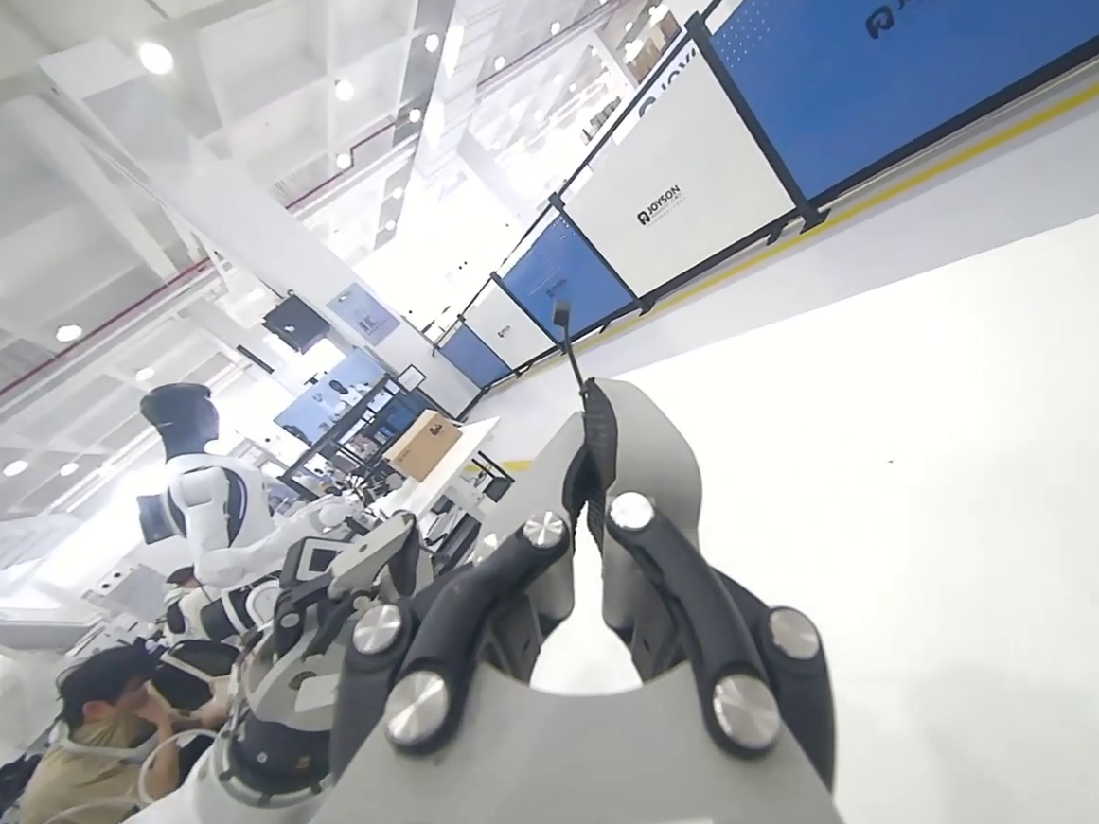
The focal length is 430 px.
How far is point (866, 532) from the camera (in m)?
0.26
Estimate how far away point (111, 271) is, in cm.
491.3
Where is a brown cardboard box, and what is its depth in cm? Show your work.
Position in the image: (423, 445)
Edges: (401, 470), (447, 419)
Apparent size = √((447 − 401)² + (470 − 419)²) = 69 px
True size ≈ 27.1 cm
Depth = focal length × true size / apparent size = 430 × 27.1 / 69 = 168.9 cm
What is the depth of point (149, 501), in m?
1.25
